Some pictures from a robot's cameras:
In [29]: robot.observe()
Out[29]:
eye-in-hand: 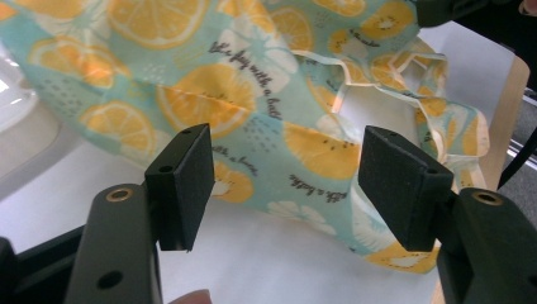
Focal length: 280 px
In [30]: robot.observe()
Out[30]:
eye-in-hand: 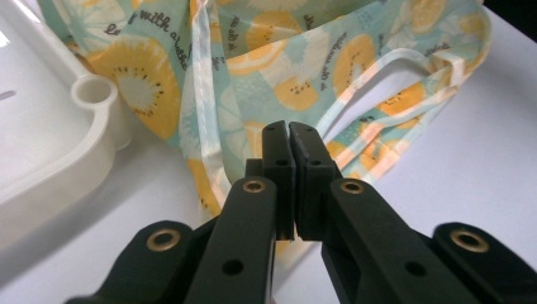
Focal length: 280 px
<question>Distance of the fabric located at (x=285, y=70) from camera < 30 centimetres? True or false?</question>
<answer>true</answer>
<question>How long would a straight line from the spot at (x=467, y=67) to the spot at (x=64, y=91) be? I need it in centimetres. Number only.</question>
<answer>26.6</answer>
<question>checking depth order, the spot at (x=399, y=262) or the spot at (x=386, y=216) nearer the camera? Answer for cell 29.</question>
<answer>spot at (x=386, y=216)</answer>
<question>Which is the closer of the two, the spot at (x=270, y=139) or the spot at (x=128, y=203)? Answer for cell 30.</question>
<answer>spot at (x=270, y=139)</answer>
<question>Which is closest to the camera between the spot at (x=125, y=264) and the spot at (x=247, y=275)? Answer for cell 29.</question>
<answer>spot at (x=125, y=264)</answer>
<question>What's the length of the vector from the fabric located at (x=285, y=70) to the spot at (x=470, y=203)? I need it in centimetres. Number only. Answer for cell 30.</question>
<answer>15.1</answer>
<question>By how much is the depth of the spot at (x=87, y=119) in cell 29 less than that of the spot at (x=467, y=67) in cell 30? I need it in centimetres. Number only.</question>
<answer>6.8</answer>
